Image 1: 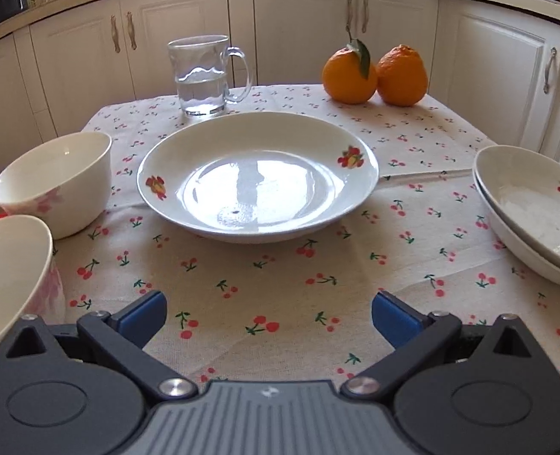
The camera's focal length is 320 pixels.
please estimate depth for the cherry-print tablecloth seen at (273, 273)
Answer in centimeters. 19.3
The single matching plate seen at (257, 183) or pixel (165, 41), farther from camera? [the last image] pixel (165, 41)
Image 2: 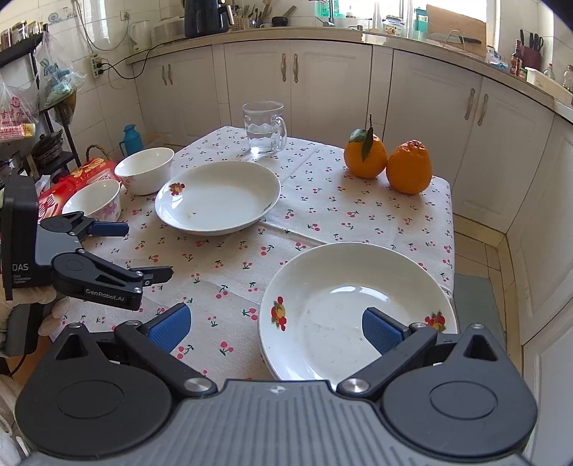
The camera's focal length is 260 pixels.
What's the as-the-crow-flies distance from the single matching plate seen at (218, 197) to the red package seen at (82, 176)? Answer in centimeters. 47.7
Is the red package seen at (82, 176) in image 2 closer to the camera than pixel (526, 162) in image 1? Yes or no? no
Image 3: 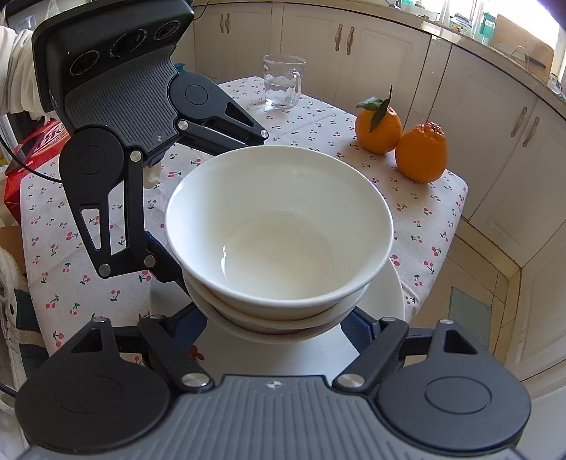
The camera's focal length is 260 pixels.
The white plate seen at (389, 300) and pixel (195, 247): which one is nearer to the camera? pixel (195, 247)
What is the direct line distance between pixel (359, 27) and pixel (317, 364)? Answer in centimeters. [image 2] 155.8
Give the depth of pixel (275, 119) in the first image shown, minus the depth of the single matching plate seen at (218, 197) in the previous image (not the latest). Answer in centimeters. -11.0
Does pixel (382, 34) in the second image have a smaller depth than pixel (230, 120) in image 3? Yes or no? no
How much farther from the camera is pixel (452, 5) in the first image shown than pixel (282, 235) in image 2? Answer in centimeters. 52.1
